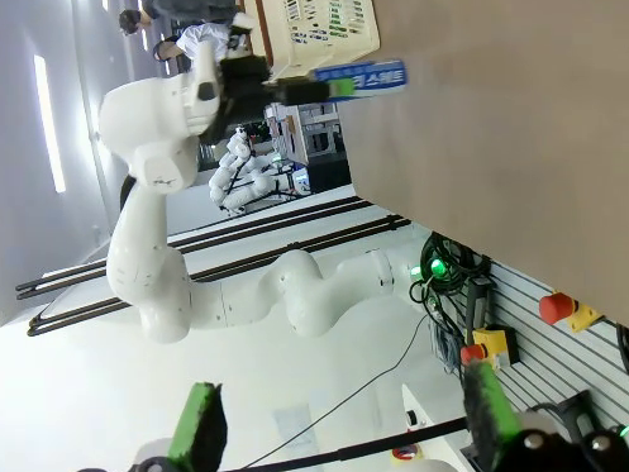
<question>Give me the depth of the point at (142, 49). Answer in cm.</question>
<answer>538 cm</answer>
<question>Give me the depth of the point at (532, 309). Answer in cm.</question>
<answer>72 cm</answer>
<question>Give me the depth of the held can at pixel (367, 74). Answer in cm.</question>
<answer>61 cm</answer>
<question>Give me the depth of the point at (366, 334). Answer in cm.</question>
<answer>219 cm</answer>
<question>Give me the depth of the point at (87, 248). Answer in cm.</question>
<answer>320 cm</answer>
